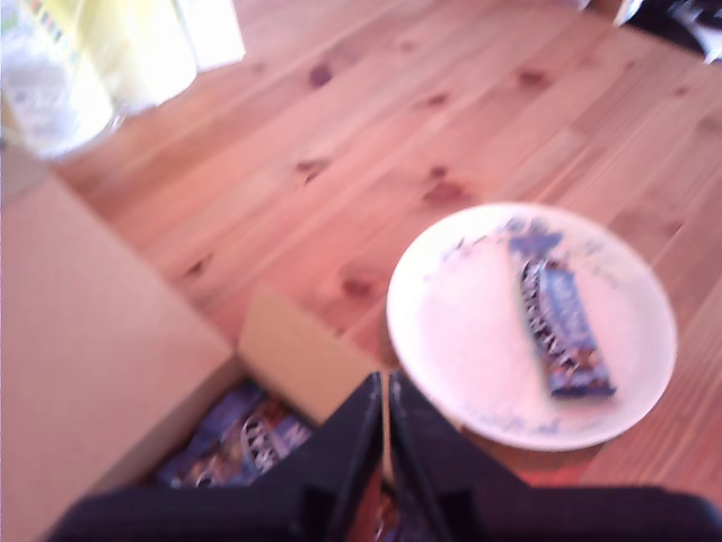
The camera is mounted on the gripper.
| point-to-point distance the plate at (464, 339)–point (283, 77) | 37 centimeters. |
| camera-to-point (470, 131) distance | 52 centimeters. |
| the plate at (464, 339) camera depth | 38 centimeters. |
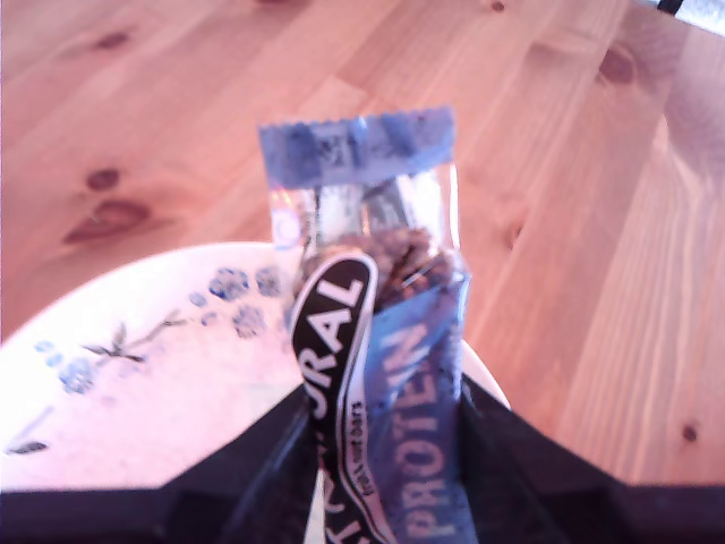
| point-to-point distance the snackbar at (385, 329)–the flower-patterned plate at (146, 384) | 13 centimeters. |
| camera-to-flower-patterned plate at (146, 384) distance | 20 centimeters. |
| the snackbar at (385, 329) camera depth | 10 centimeters. |
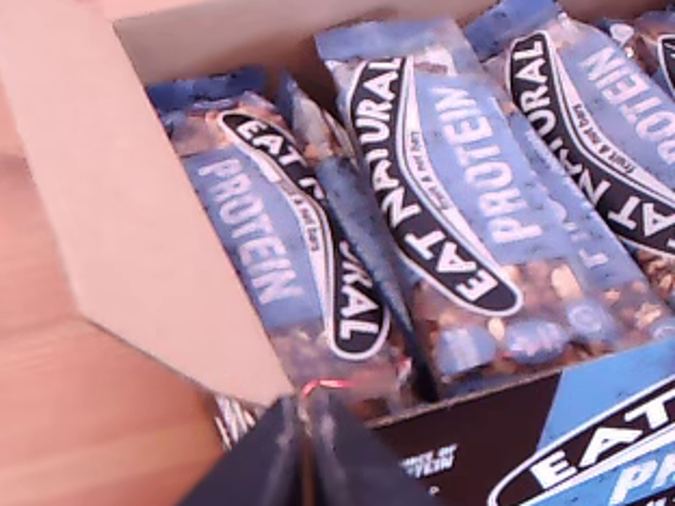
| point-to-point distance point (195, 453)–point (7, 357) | 7 centimeters. |
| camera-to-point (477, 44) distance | 31 centimeters. |
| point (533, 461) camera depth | 21 centimeters. |
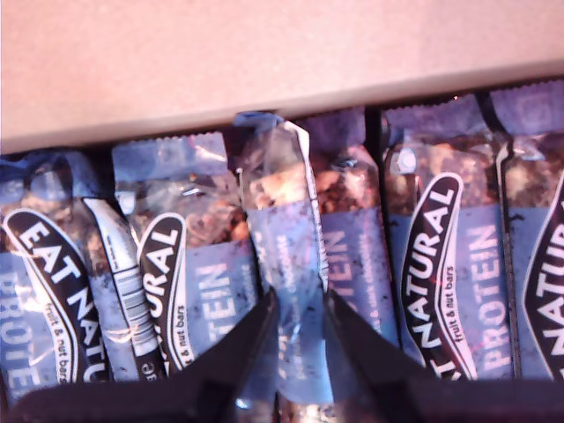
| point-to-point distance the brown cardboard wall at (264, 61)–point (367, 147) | 5 centimeters. |
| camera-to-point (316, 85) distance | 11 centimeters. |
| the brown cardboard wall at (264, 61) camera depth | 10 centimeters. |
